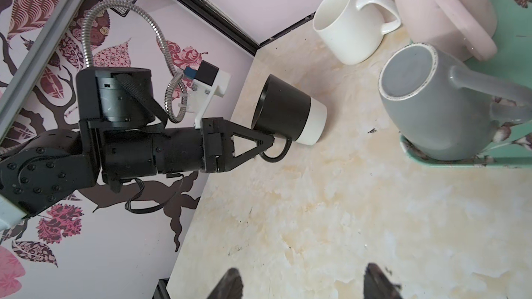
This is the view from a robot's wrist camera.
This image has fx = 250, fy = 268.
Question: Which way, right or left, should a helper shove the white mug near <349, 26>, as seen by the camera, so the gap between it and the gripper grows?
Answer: right

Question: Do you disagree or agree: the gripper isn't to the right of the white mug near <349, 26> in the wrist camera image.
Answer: agree

